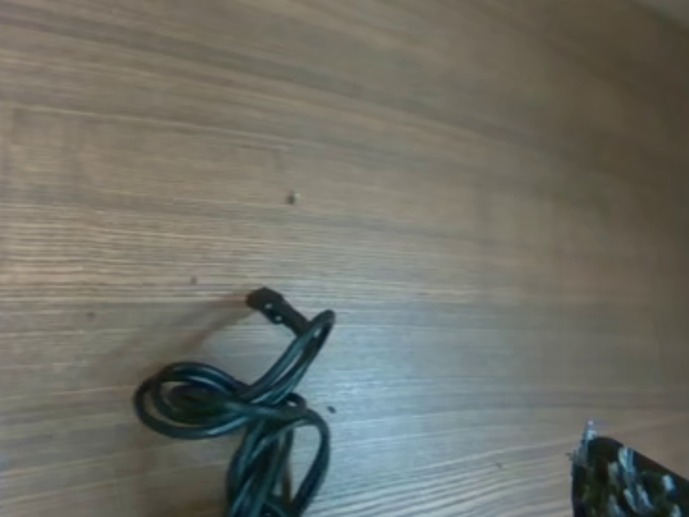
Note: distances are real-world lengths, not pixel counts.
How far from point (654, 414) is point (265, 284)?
1.568ft

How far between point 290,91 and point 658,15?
2.087ft

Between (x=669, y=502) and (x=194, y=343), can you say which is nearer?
(x=669, y=502)

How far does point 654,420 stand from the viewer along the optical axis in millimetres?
652

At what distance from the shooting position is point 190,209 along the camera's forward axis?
35.9 cm

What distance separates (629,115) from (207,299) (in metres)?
0.58

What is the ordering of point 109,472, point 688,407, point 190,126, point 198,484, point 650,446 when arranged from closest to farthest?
point 109,472 → point 198,484 → point 190,126 → point 650,446 → point 688,407

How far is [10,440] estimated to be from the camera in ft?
0.92

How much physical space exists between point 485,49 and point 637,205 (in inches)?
10.60

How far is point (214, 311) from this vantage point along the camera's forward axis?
1.177 feet

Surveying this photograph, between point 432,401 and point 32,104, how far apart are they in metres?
0.33

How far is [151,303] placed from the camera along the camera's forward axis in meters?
0.34

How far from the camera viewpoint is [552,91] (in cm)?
63.3

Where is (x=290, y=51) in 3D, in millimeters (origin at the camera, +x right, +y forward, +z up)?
(-39, 427, 147)

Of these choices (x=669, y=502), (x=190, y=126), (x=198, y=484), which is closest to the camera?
(x=669, y=502)

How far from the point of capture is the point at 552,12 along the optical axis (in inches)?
25.93

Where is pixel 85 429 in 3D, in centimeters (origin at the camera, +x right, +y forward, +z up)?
(-13.3, 30.3, -8.7)

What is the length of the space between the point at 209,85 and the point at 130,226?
0.357ft

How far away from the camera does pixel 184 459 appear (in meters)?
0.33

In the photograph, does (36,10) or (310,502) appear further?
(310,502)

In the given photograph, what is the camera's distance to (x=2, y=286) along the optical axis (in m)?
0.29

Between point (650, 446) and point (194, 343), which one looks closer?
point (194, 343)

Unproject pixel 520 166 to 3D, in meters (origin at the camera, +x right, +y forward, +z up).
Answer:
(0.162, 0.577, 0.086)
